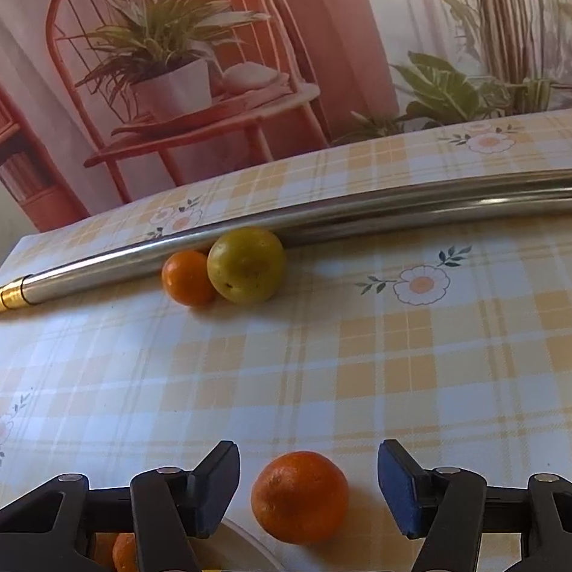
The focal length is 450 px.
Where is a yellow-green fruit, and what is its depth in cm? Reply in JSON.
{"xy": [245, 260], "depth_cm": 24.9}
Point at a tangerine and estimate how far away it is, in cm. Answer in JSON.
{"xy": [299, 495], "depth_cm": 16.2}
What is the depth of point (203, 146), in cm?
70.2
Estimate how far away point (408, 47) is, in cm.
51.6
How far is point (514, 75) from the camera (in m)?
0.500
